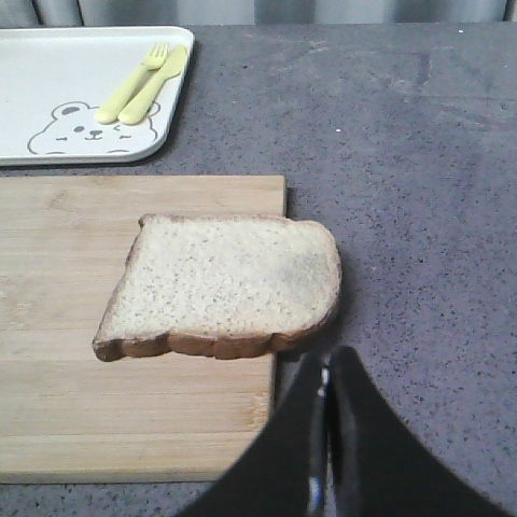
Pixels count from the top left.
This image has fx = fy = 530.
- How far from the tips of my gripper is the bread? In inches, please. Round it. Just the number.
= 9
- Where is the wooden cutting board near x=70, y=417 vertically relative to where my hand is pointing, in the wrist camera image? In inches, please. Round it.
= down by 5
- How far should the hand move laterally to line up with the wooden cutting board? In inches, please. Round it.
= left by 5
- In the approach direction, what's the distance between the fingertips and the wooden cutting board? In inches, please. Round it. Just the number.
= 5
